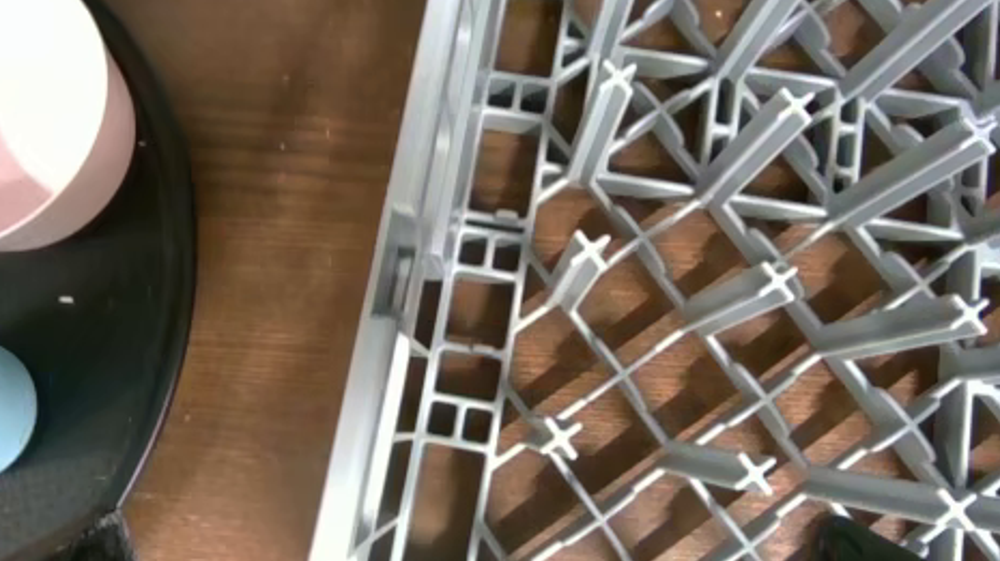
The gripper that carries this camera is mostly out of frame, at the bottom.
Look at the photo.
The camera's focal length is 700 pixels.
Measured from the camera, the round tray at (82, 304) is 297 millimeters away.
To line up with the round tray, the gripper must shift left.
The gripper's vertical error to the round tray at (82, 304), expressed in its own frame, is 57 millimeters down.
